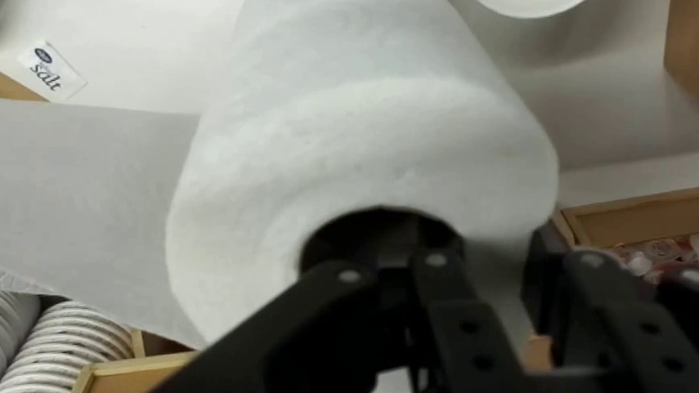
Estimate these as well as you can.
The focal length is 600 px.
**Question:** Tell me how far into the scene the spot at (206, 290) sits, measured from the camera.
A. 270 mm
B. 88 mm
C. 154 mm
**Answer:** C.

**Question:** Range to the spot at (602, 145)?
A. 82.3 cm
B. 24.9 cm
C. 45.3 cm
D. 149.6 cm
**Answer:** C.

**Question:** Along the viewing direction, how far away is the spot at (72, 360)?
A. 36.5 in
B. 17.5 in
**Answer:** B.

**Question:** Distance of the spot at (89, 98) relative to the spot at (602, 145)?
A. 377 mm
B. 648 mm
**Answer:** A.

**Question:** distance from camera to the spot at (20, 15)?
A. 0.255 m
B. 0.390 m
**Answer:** B.

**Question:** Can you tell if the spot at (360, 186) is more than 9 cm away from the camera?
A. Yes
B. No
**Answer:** A.

